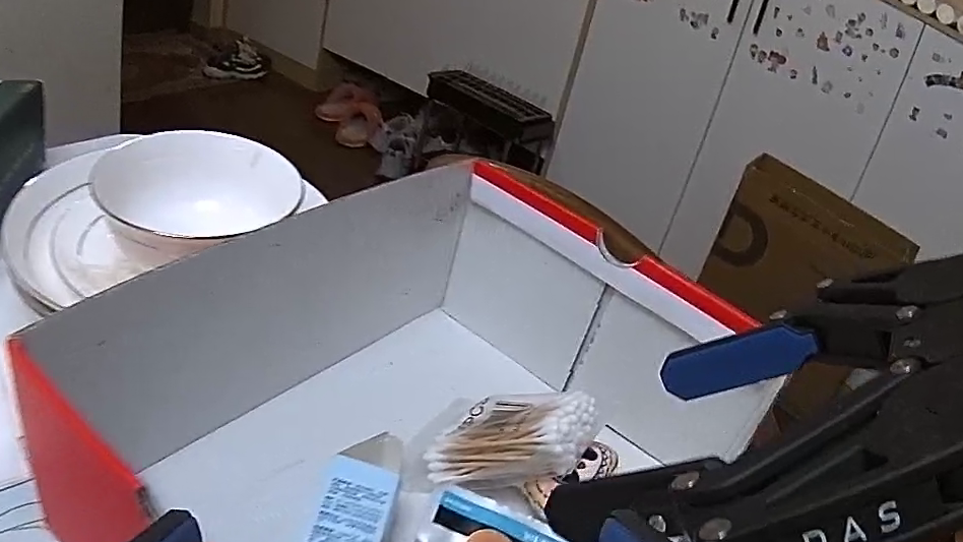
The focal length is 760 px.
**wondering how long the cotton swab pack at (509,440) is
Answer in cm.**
8 cm

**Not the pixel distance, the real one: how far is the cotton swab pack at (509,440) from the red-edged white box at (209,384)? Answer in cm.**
14 cm

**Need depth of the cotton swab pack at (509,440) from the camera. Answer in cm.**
35 cm

